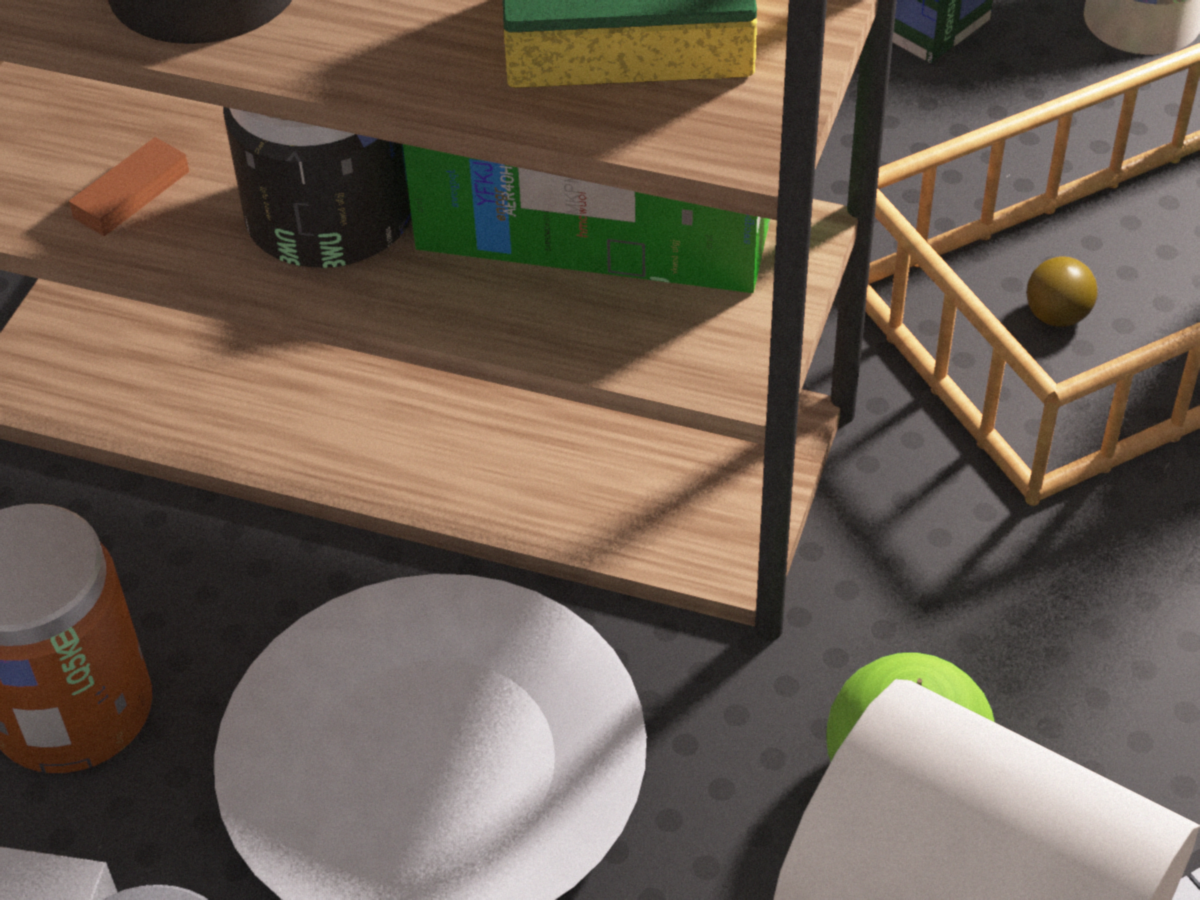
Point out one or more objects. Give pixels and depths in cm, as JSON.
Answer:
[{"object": "ball", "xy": [1061, 291], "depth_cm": 121.6}, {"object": "plate", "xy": [431, 747], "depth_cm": 106.3}]

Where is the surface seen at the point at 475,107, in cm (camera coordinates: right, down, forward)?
(-5.3, -14.7, 92.7)

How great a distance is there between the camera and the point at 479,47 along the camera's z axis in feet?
3.13

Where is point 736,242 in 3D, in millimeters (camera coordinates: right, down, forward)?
(65, -98, 1026)

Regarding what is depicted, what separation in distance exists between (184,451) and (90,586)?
202mm

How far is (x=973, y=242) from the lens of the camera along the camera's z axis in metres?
1.29

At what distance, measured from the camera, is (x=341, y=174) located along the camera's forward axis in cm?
101.8

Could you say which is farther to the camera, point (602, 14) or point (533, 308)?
point (533, 308)

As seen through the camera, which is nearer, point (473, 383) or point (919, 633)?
point (919, 633)

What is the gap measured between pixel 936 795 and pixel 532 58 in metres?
0.52

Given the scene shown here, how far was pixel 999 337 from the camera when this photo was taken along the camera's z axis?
44.16 inches

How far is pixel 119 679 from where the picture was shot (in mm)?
1034

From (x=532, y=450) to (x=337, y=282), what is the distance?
0.17 m

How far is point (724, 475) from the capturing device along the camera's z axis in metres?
1.16

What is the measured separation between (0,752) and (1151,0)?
83.3cm

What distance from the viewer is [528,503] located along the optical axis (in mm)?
1151

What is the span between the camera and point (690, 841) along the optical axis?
3.379 feet

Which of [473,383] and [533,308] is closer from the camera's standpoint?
[533,308]
